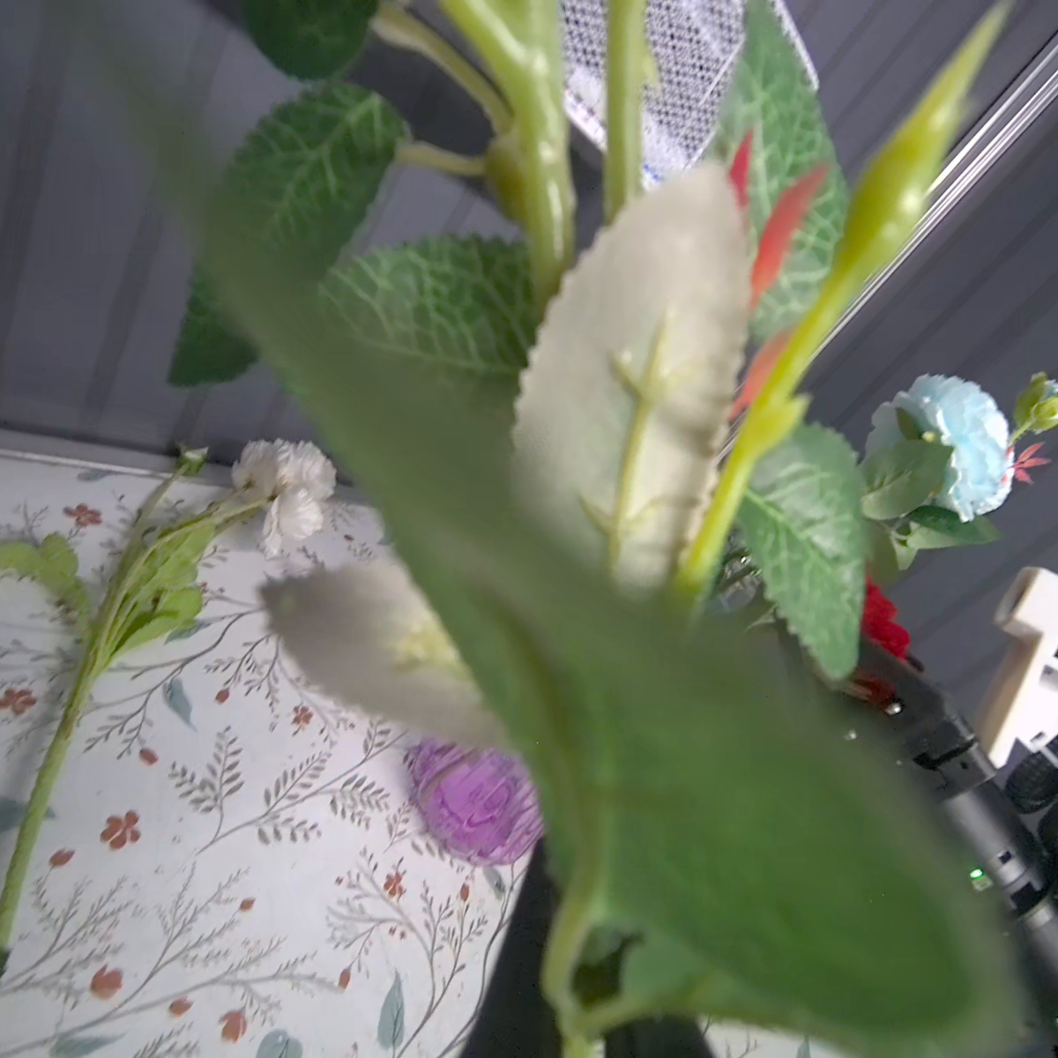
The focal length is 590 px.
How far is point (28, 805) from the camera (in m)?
0.27
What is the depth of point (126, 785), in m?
0.30
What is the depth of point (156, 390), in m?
0.44
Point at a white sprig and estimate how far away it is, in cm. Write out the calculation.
Position in the image: (282, 486)
Edges: (263, 441), (311, 536)
Size in pixels = sqrt((311 - 263)**2 + (536 - 441)**2) = 106 px
Real size ~ 8.1 cm
Depth = focal length * real size / size in pixels = 590 * 8.1 / 106 = 45.1 cm
